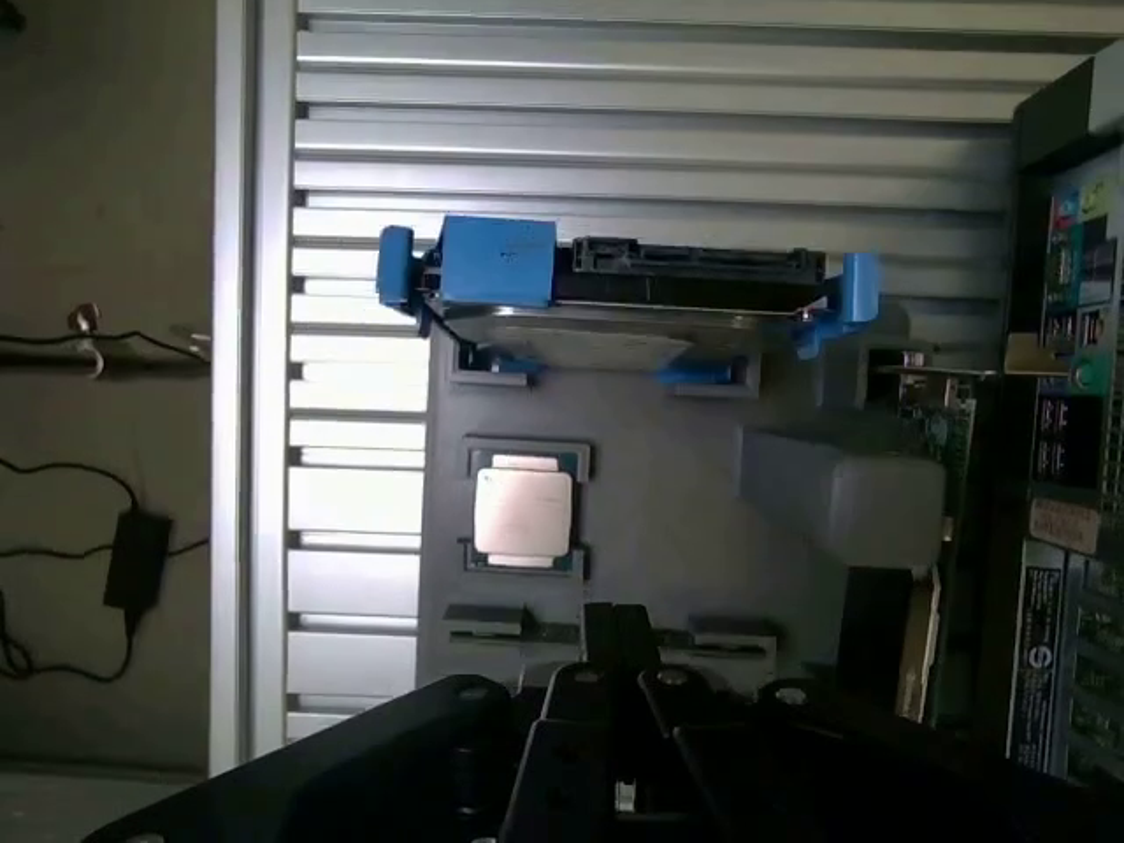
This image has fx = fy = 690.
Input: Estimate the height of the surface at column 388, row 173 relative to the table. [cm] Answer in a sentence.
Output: Measured up from the table, the surface at column 388, row 173 is at 0.0 centimetres.
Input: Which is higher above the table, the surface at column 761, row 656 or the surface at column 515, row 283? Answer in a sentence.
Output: The one that's higher is the surface at column 515, row 283.
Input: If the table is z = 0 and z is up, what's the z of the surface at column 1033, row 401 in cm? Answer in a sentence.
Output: Relative to the table, the height of the surface at column 1033, row 401 is 2.1 centimetres.
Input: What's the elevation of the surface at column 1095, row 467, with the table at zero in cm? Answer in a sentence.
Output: The surface at column 1095, row 467 is 5.6 centimetres above the table.
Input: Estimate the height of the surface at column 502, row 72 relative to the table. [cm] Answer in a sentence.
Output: Relative to the table, the height of the surface at column 502, row 72 is 0.0 centimetres.
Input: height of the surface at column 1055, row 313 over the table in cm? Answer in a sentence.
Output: Relative to the table, the height of the surface at column 1055, row 313 is 3.0 centimetres.
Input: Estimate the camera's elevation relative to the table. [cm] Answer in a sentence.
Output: The camera is 32.4 centimetres above the table.
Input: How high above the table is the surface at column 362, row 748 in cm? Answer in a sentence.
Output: The surface at column 362, row 748 is 23.9 centimetres above the table.
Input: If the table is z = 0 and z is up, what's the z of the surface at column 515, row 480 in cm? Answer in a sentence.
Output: Relative to the table, the height of the surface at column 515, row 480 is 2.3 centimetres.
